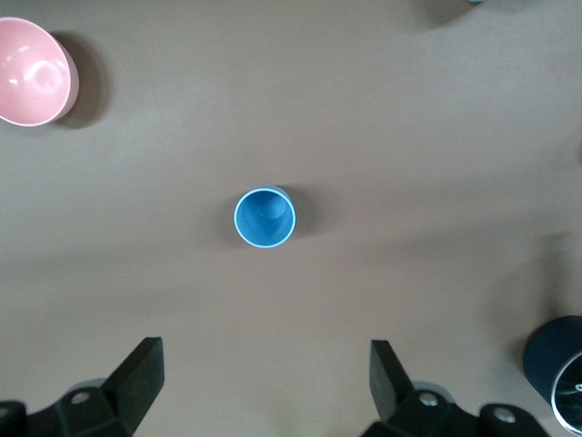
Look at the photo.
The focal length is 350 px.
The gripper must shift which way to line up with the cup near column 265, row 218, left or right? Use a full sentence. Horizontally, the cup near column 265, row 218 is offset from the gripper to the left.
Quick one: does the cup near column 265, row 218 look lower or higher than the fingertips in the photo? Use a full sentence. In the photo, the cup near column 265, row 218 appears higher than the fingertips.
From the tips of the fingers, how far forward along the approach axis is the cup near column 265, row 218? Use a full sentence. Projected onto the approach axis, the distance from the fingertips to the cup near column 265, row 218 comes to 400 mm.
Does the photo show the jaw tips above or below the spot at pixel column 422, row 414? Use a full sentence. In the photo, the jaw tips are above the spot at pixel column 422, row 414.
